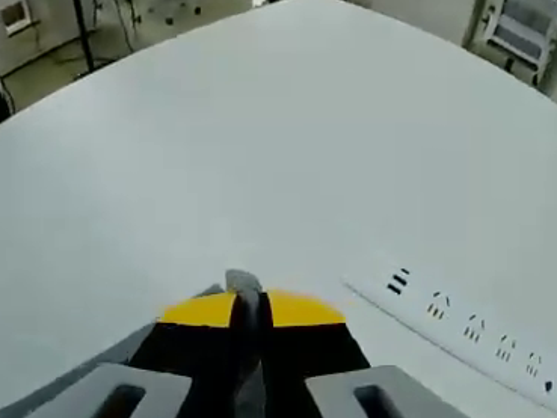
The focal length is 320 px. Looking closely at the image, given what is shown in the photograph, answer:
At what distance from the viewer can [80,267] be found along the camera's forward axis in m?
0.23

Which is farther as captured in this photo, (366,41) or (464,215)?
(366,41)

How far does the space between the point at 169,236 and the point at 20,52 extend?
3.01 m

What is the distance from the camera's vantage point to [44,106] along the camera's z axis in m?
0.35

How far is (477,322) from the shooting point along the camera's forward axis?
0.737 feet

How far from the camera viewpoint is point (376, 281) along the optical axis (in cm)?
24.7

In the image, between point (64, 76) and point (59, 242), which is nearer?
point (59, 242)

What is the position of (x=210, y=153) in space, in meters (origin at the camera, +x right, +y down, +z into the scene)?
(-0.069, -0.056, 0.317)

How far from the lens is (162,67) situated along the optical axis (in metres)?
0.41

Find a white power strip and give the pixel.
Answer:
[467, 332]

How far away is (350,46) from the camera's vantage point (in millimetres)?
497

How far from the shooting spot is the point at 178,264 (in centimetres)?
24.2

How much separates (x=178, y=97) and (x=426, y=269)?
34.0cm

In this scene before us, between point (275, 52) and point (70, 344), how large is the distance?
472 mm

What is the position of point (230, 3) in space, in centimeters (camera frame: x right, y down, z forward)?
(-41.1, -186.5, 247.2)

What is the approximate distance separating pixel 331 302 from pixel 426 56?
1.644 ft

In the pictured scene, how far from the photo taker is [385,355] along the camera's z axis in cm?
21.1

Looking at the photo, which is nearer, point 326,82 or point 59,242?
point 59,242
